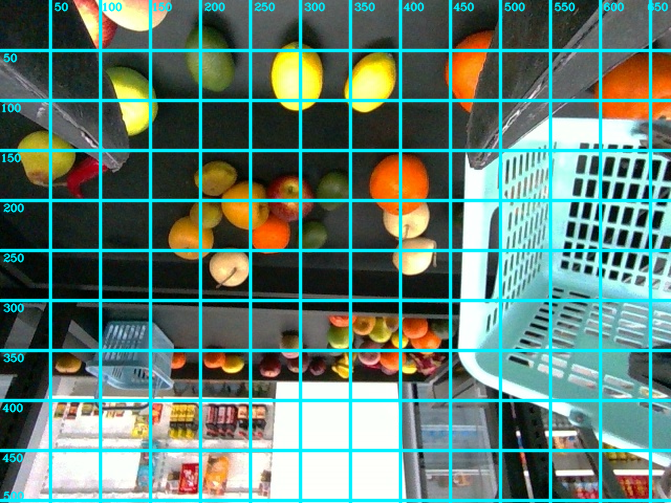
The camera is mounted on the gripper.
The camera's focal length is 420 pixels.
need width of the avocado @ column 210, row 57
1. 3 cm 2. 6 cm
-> 2. 6 cm
